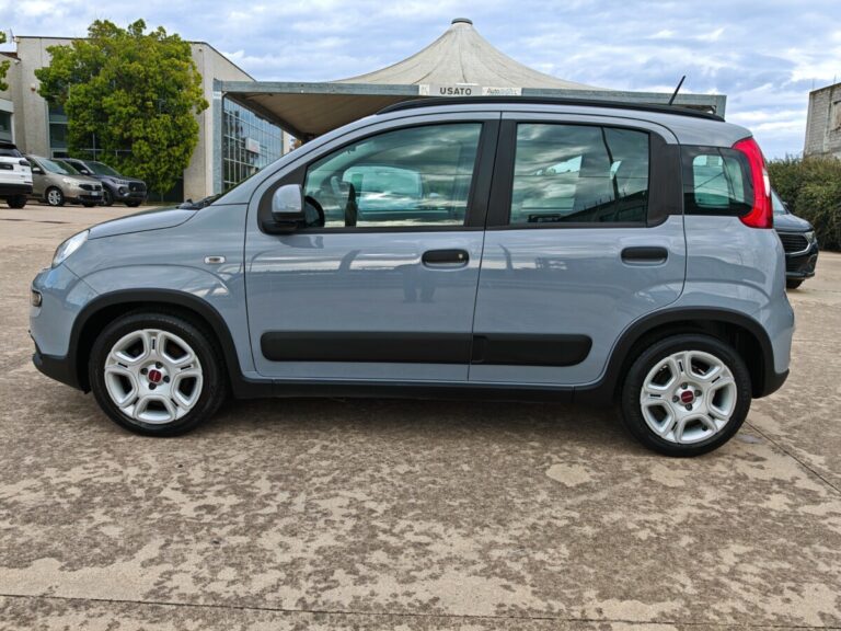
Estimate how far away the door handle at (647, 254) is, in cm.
273.4
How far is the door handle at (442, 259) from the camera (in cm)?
273.2
